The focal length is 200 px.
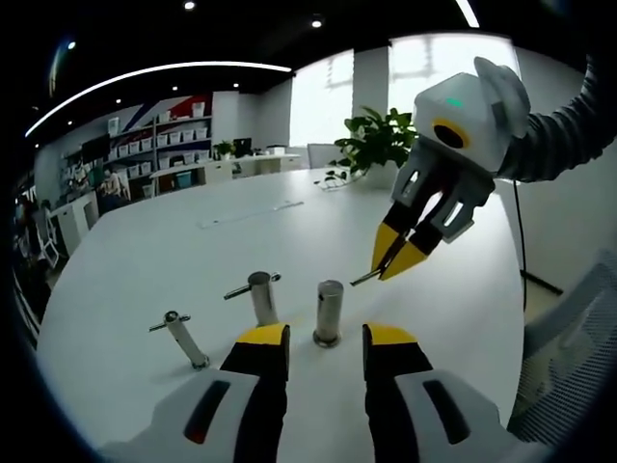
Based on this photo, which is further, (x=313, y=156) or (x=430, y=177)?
(x=313, y=156)

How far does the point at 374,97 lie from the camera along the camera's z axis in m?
2.318

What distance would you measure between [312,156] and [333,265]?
150.2 centimetres

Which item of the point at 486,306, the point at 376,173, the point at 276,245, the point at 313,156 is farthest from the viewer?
the point at 313,156

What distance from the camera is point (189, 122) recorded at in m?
3.726

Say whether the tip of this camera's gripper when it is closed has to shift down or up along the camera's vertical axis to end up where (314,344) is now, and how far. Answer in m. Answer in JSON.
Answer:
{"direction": "down", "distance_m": 0.041}

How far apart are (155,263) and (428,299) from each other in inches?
16.43

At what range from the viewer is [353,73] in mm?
2397

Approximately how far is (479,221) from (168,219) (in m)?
0.950

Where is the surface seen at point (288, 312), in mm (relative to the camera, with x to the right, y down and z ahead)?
(-35, 80, 205)

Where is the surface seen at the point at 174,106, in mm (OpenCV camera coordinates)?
(-3783, -3339, 3416)

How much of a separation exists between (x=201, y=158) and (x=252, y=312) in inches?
206.41

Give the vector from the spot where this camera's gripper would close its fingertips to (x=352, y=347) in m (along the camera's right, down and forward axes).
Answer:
(0.024, 0.043, 0.050)

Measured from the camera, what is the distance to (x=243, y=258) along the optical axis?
29.6cm

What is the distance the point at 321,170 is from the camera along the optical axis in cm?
128.8

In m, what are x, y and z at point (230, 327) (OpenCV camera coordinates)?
(-0.092, 0.092, 0.178)

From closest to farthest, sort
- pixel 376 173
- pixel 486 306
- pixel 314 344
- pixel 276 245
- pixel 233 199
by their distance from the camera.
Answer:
pixel 314 344 → pixel 486 306 → pixel 276 245 → pixel 233 199 → pixel 376 173

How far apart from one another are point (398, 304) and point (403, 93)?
2874mm

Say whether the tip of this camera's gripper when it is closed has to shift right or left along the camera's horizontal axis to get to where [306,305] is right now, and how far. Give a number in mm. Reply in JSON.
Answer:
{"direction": "left", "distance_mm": 21}

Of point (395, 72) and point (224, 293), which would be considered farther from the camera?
point (395, 72)

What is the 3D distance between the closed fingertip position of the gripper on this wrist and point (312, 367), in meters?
0.061

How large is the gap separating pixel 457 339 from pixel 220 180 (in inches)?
115.05

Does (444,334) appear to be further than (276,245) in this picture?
No

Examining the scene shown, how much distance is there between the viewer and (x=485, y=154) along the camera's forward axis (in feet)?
0.290

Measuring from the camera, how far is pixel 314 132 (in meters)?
3.655

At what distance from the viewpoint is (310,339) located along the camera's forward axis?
17.5 centimetres

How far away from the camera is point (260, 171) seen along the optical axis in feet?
12.046
